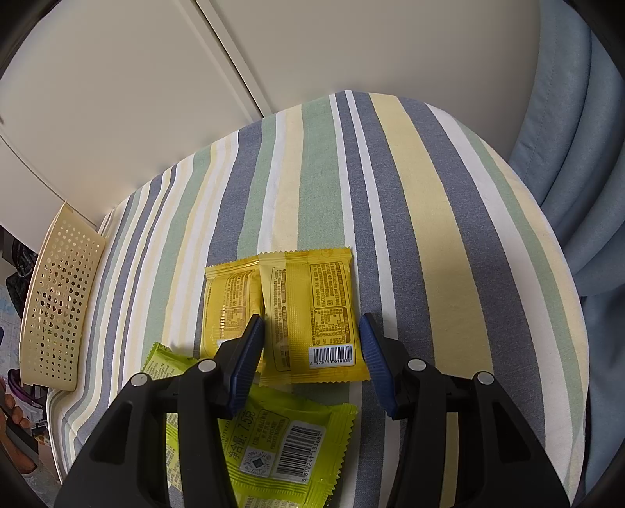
Query: Depth to the spot at (215,77), please.
Result: I'd estimate 193 mm.
Query: How far off is the spot at (295,105) from whoever took this picture?
Result: The depth is 239 mm.
Query: How far is the lime-green packet at pixel (281,446) from me, looking through this camera?
Result: About 76 mm from the camera.
Query: Please tell me the depth of the striped table at pixel (430,219) as seen from the camera.
Result: 136 mm from the camera.
Query: Calculate the distance from the striped table at pixel (430,219) to the spot at (215,77).
Result: Looks like 256 mm.
Query: Say the depth of the spot at (449,282).
Result: About 115 mm.
Query: Depth estimate for the spot at (379,369), please.
Result: About 81 mm from the camera.
